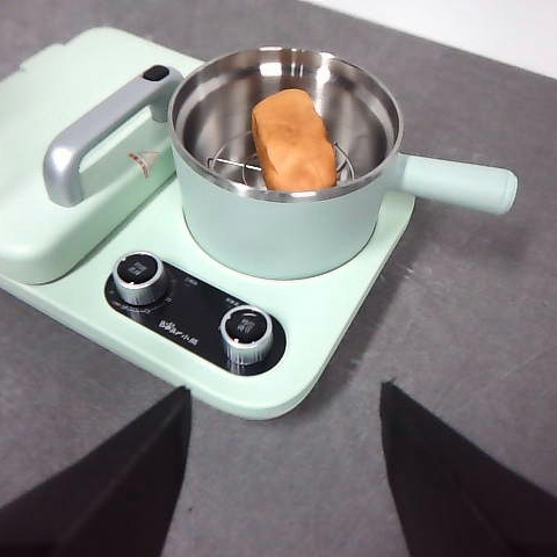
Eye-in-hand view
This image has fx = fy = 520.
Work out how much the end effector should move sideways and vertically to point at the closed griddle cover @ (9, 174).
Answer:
7.8 in to the left, 0.2 in up
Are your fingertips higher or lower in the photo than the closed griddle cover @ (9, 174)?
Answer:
lower
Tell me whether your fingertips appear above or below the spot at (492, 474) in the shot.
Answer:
above
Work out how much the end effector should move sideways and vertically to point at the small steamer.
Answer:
1.7 in to the left, 0.3 in up
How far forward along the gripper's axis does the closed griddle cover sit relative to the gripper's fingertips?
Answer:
10.8 in
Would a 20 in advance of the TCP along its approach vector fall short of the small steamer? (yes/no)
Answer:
no
